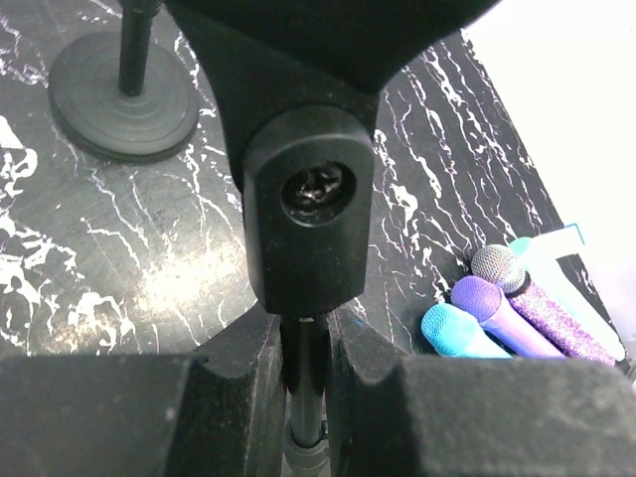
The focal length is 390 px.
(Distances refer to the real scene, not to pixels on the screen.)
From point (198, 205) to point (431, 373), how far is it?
310mm

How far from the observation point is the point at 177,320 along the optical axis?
29.5cm

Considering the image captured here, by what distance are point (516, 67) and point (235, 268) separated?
0.504m

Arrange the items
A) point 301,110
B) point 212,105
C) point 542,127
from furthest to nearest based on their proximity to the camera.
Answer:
point 542,127 > point 212,105 > point 301,110

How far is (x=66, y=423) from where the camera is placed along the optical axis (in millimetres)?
30

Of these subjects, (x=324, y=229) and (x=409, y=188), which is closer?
(x=324, y=229)

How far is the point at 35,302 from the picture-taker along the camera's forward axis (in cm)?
25.7

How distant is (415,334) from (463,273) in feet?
0.336

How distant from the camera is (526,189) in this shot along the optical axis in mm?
537

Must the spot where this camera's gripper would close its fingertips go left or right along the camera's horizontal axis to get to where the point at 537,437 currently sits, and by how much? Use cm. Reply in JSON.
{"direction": "right", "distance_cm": 1.9}

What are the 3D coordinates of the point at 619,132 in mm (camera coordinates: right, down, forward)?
(396, -140, 493)

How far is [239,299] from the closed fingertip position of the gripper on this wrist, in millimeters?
182

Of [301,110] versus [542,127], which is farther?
[542,127]

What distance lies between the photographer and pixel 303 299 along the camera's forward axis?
0.074 m

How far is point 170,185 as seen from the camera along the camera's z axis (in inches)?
12.42

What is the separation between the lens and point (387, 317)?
382mm

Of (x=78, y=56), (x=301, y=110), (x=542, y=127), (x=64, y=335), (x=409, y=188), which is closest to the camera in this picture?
(x=301, y=110)

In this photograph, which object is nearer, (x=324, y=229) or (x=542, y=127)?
(x=324, y=229)

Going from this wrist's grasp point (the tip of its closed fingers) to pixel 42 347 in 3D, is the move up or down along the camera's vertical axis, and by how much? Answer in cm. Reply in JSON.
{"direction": "down", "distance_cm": 5.1}

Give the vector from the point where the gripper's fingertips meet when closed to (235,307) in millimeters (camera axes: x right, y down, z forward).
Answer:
(-60, 35, 168)

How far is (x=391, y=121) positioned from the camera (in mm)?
447

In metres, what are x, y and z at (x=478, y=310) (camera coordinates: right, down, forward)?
(0.170, 0.070, 0.392)

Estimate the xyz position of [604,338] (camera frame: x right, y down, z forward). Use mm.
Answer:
(377, 124, 493)

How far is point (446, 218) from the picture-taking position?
17.80 inches

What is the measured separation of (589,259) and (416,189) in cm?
32.7

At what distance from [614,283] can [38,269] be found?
0.697 meters

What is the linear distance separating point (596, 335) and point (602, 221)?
16.6 cm
